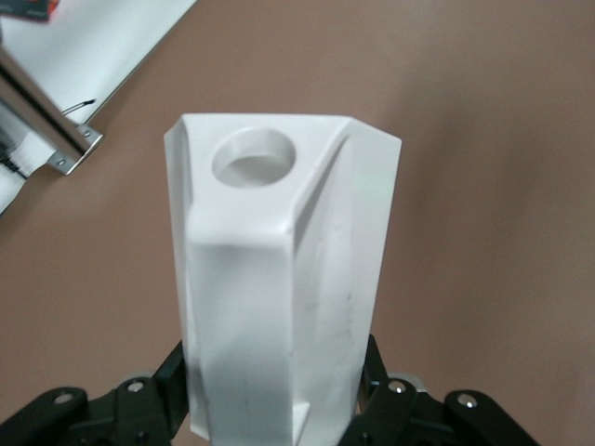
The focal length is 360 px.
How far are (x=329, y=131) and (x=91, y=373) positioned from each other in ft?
1.686

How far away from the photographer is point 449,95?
656mm

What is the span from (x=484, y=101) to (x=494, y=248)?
27.9 cm

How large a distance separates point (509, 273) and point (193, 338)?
0.589 meters

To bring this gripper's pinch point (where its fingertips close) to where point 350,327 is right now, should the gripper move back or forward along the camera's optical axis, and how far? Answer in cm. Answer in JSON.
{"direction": "back", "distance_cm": 2.9}

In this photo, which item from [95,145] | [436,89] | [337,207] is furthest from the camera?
[436,89]

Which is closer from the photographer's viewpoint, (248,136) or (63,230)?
(248,136)

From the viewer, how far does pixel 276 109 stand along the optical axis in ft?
2.005

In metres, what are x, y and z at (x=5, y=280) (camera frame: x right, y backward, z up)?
(-0.408, -0.493, -0.073)

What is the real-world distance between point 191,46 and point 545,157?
25.99 inches

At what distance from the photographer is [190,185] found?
99 mm

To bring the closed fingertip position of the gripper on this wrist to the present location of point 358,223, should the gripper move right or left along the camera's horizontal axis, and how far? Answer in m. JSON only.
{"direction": "right", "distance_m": 0.030}

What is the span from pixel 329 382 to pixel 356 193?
71mm

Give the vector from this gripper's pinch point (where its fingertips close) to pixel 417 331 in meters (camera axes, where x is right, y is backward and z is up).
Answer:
(0.184, -0.368, -0.092)

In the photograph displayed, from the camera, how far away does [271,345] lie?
0.342ft

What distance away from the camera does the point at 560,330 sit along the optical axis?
0.555 m

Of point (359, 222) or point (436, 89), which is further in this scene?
point (436, 89)

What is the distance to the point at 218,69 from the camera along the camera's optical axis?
62.1 cm

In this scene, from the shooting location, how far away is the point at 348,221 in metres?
0.119

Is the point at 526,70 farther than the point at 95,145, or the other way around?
the point at 526,70

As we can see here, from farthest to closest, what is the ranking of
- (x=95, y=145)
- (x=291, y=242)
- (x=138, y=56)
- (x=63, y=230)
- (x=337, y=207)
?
(x=138, y=56) > (x=95, y=145) > (x=63, y=230) > (x=337, y=207) > (x=291, y=242)

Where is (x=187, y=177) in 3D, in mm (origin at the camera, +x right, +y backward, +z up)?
(-32, -101, 14)

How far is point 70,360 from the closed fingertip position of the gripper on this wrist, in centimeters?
44.3

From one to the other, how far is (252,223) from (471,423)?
78mm

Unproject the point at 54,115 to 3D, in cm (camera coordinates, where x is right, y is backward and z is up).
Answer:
(-33.3, -48.4, 15.1)

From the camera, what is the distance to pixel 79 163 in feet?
1.801

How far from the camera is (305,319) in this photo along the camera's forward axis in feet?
0.385
